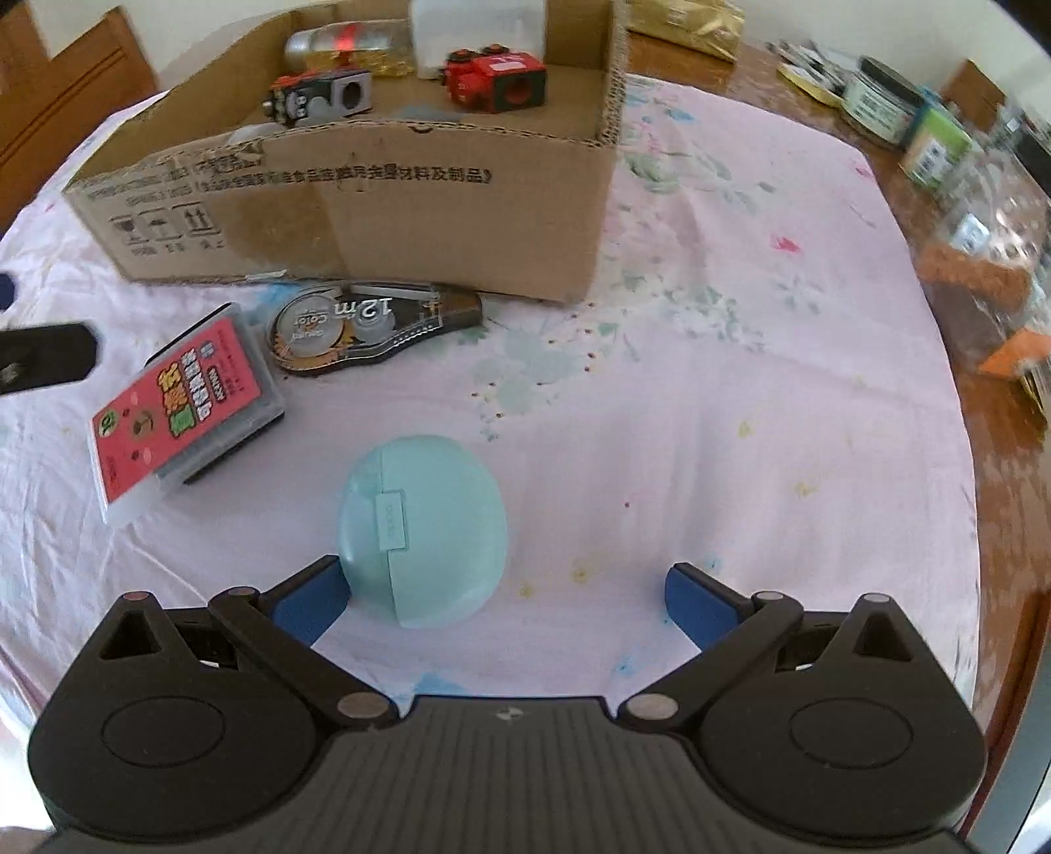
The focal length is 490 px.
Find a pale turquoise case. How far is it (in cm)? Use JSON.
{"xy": [424, 526], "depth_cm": 13.4}
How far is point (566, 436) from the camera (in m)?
0.169
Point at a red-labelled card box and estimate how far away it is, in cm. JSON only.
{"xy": [184, 408], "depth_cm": 15.0}
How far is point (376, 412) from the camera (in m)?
0.172
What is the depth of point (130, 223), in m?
0.155
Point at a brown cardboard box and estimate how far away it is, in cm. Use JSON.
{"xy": [368, 217], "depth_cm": 15.3}
